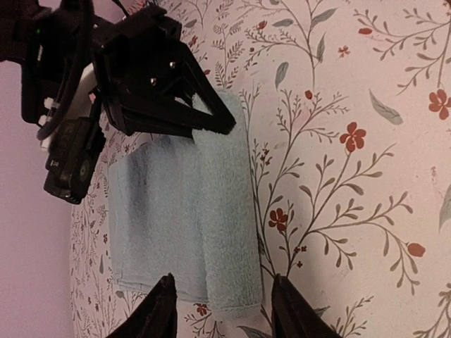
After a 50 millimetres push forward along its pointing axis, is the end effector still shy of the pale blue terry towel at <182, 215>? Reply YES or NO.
YES
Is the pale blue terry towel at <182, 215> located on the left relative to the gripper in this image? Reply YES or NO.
YES
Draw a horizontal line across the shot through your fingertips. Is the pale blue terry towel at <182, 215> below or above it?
above
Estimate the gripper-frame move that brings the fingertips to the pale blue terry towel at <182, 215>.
left: 37 millimetres / down: 42 millimetres / forward: 106 millimetres
